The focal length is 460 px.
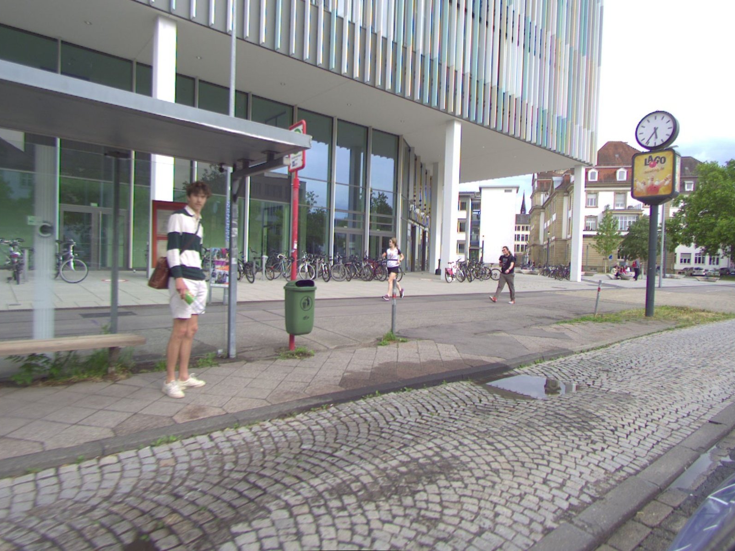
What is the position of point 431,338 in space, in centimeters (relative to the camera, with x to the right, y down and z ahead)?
(107, 101, 771)

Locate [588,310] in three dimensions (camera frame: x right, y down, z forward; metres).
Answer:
(6.29, 0.97, 13.20)

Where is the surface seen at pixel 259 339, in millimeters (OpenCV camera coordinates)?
(-1587, 902, 6659)

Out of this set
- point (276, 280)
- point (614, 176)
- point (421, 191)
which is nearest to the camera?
point (276, 280)

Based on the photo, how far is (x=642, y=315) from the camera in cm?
1240

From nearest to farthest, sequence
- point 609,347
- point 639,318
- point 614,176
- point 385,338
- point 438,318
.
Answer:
point 385,338 → point 609,347 → point 438,318 → point 639,318 → point 614,176

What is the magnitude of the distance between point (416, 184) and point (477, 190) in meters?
47.2

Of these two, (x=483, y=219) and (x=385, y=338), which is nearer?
(x=385, y=338)

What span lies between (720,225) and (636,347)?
62889mm

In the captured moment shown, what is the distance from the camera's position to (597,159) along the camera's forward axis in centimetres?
3274

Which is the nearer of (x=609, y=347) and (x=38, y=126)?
(x=38, y=126)

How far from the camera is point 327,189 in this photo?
934 inches

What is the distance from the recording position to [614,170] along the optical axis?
260 ft

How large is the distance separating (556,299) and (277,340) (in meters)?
12.2

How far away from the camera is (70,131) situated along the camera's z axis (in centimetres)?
438

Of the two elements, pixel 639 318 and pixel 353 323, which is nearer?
pixel 353 323

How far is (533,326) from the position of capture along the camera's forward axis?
969 cm

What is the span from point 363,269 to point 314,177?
19.5 feet

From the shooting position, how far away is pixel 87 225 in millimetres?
4626

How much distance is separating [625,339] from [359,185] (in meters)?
17.7

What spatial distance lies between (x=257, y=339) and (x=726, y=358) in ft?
24.7

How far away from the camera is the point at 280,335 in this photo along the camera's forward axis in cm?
703

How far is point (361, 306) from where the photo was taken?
1090 centimetres
